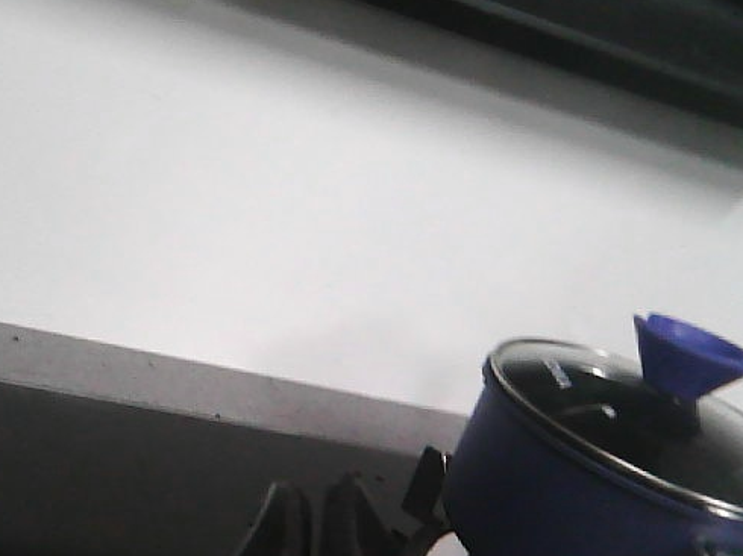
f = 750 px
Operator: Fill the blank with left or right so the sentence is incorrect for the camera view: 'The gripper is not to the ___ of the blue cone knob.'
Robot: left
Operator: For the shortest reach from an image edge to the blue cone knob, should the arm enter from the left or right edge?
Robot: right
